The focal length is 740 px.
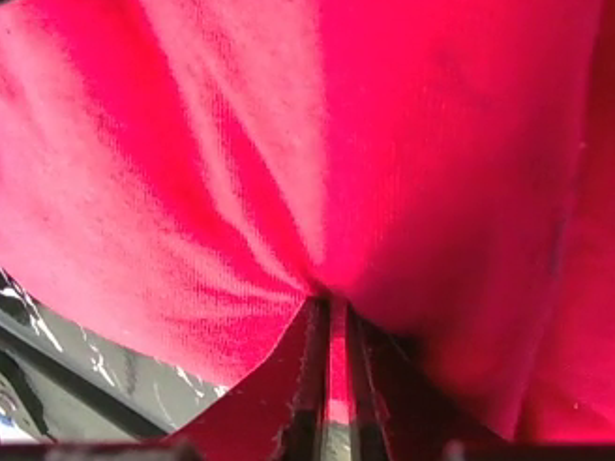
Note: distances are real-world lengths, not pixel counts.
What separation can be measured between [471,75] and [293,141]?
31 millimetres

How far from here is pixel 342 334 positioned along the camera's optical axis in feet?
0.432

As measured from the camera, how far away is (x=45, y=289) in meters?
0.183

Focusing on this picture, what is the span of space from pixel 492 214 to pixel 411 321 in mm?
25

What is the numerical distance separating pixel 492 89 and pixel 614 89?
0.015m

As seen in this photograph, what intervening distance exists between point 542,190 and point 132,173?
7.3 centimetres

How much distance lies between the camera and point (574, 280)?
10.9cm

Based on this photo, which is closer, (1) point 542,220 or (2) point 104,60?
(1) point 542,220

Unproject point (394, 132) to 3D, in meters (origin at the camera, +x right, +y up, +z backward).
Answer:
(0.012, 0.014, -0.101)

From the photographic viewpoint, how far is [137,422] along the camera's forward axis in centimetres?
34.3

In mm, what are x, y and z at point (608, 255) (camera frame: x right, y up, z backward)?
(44, -4, -104)

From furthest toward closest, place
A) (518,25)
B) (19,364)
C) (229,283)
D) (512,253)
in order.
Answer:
(19,364) → (229,283) → (512,253) → (518,25)

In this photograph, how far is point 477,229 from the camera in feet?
0.345

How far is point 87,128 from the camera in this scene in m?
0.135

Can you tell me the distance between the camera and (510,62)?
0.291ft

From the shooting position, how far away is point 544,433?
12.9cm

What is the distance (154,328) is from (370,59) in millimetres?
88

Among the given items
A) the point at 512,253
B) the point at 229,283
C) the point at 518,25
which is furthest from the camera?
the point at 229,283

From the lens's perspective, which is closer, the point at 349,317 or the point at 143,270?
the point at 349,317

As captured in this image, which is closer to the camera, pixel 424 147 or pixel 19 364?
pixel 424 147

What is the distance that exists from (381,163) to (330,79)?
1.4cm

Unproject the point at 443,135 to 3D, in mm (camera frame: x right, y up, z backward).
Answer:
(18, 13, -98)

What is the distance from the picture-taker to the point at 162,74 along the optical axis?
0.124 meters
